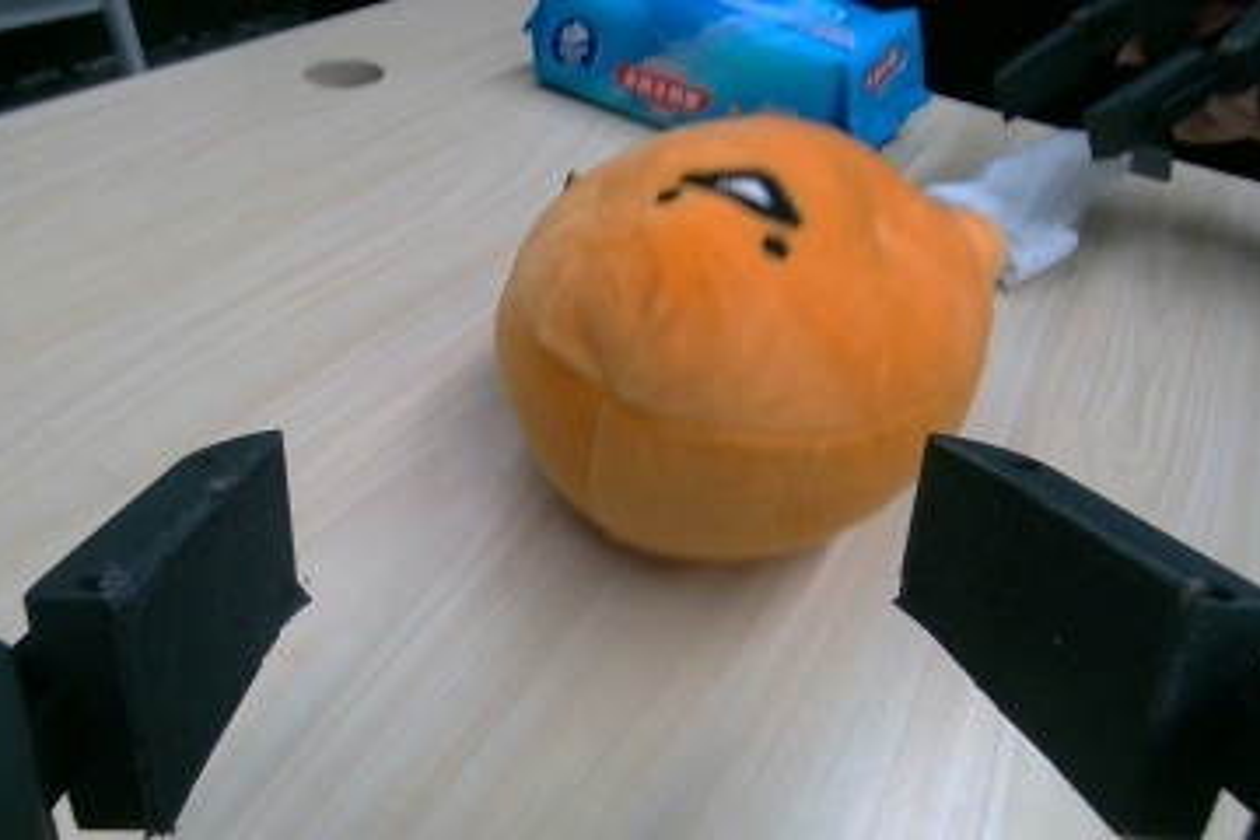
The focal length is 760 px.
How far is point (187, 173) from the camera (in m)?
0.37
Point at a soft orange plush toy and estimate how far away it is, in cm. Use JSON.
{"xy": [747, 309], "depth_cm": 15.5}
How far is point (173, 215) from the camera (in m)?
0.34
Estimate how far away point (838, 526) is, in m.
0.18
